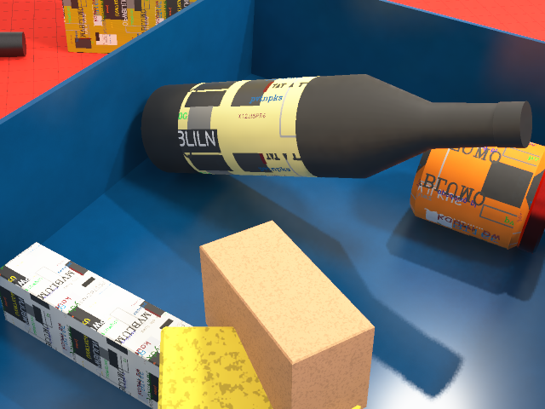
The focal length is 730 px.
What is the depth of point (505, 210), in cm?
54.2
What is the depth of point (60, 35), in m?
0.843
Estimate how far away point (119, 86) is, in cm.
58.2
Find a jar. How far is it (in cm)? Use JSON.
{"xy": [484, 193], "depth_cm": 54.5}
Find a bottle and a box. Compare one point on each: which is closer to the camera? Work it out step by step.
Bottle: pixel (315, 126), depth ≈ 51.1 cm
Box: pixel (288, 319), depth ≈ 35.4 cm
Depths: 35.4 < 51.1
Answer: box
